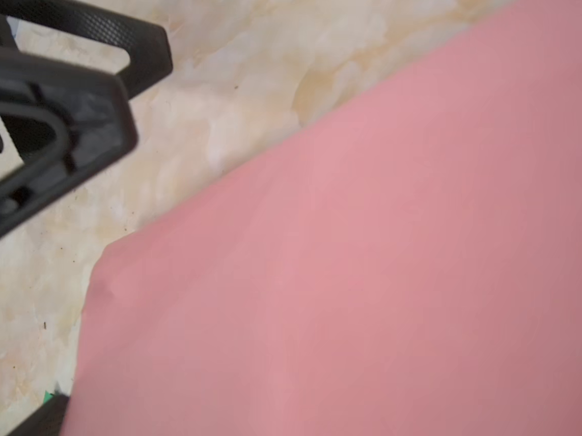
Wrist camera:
Camera-wise, the spot at <468, 15> or the spot at <309, 113>, which is closer? Reply in plain English. Answer: The spot at <468, 15>, I think.
Which is further off, the spot at <23, 337> or the spot at <299, 5>? Reply in plain English. Answer: That's the spot at <23, 337>.
Order the spot at <298, 131> and the spot at <179, 101> by distance to the camera: which is closest? Reply in plain English. Answer: It looks like the spot at <298, 131> is nearer.
